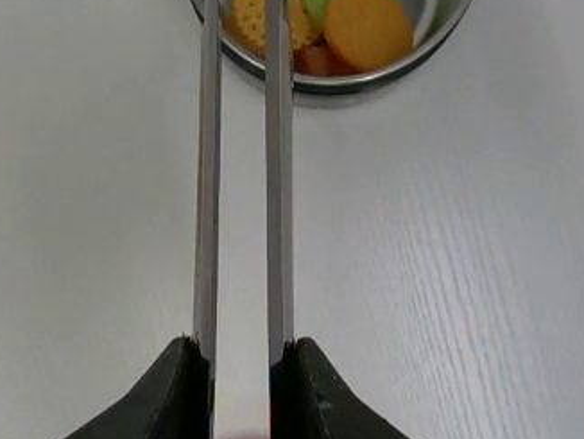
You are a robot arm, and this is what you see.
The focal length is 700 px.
1. Does the spot at pixel [529, 330] lie beyond 50 cm of the camera?
nope
2. How far away from the viewer does the spot at pixel [378, 233] sit? Measure in cm. Leave out the unit.
33.0
3. Please verify whether the lens is less than 10 cm from the spot at pixel [124, 353].
nope
4. What is the depth value of the spot at pixel [493, 378]? Measure in cm. Leave out the unit.
32.8
5. If I drew a straight line from the spot at pixel [529, 330] to the spot at pixel [180, 423], how long would it be? Measure in cm. Leave out the unit.
26.5
6. Determine whether the spot at pixel [180, 423] is positioned at a distance of less than 4.8 cm from the camera.
nope
7. At what distance from the camera does the spot at pixel [165, 235] appear? Measure in cm. Leave out the unit.
33.0
8. What distance separates the spot at pixel [158, 29] from the camera? Measure in cm. Leave out the unit.
33.1
